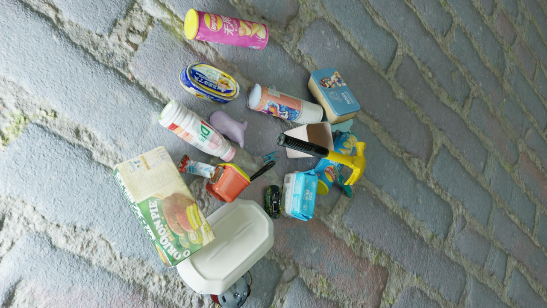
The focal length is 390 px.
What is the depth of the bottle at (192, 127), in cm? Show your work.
Opposite edges: (163, 108), (234, 156)
Real span parallel to the image plane ~ 20.3 cm
Apparent span = sqrt((234 - 163)**2 + (156 - 108)**2) = 86 px
Depth = focal length * real span / apparent span = 390 * 20.3 / 86 = 92.1 cm
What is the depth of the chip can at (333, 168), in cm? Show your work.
Opposite edges: (354, 133), (347, 194)
Real span parallel to the image plane ~ 18.4 cm
Apparent span = sqrt((354 - 347)**2 + (194 - 133)**2) = 61 px
Depth = focal length * real span / apparent span = 390 * 18.4 / 61 = 117.6 cm
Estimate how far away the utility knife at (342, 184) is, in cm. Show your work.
Opposite edges: (338, 175), (351, 196)
Real span parallel to the image plane ~ 7.4 cm
Apparent span = sqrt((351 - 338)**2 + (196 - 175)**2) = 25 px
Depth = focal length * real span / apparent span = 390 * 7.4 / 25 = 115.4 cm
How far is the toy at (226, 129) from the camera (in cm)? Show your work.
Opposite edges: (210, 116), (244, 140)
Real span parallel to the image plane ~ 10.5 cm
Apparent span = sqrt((244 - 210)**2 + (140 - 116)**2) = 42 px
Depth = focal length * real span / apparent span = 390 * 10.5 / 42 = 97.5 cm
